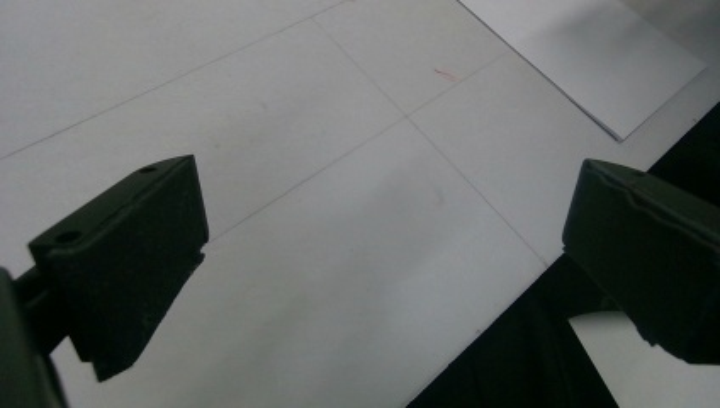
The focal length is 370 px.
What distance separates the paper at pixel column 595, row 58 from the camera in millimeters?
241

What is the distance between the camera and the spot at pixel column 513, row 133 in millimeters?
210

How far is it from the paper at pixel column 595, row 58 over to the spot at pixel column 513, row 133 in millimeters?
92

The spot at pixel column 440, row 89 and the spot at pixel column 444, row 277: which is further from the camera?
spot at pixel column 440, row 89

Find the distance between the spot at pixel column 348, row 53 and the camera. (Unit: millimeters)
220

